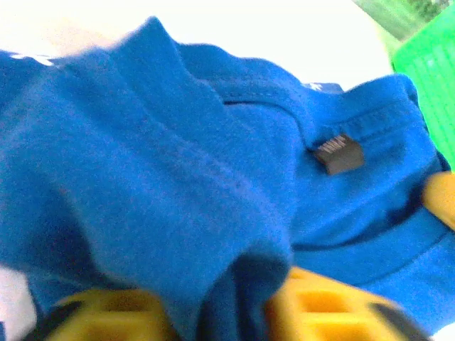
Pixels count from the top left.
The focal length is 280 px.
distance from the dark label near (339, 153) to the t-shirt near (178, 164) (mm): 82
true width of the dark label near (339, 153) (mm): 19
the t-shirt near (178, 164) z distance from camera (mm): 70
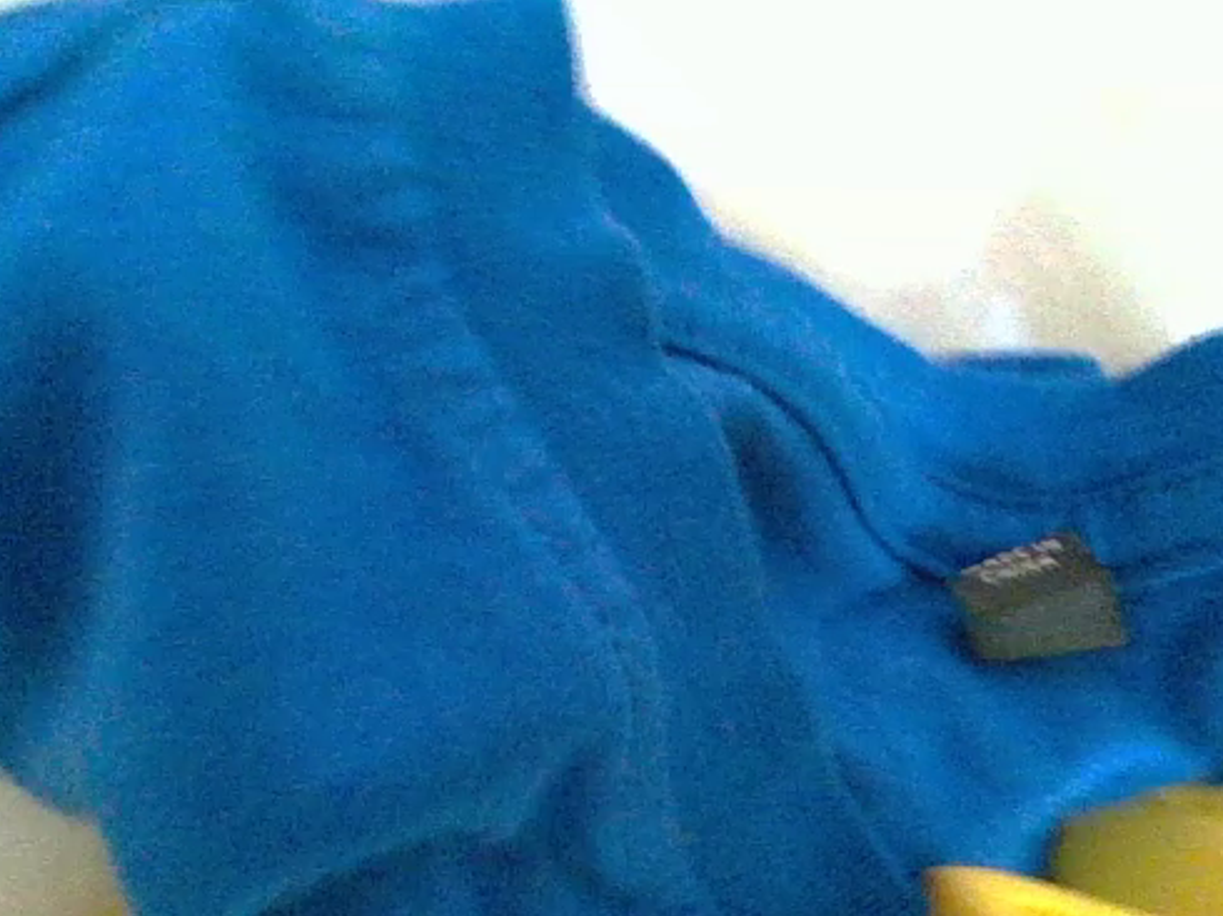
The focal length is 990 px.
true width of the grey neck label near (1034, 597) (mm): 18
the grey neck label near (1034, 597) z distance from camera (mm): 111
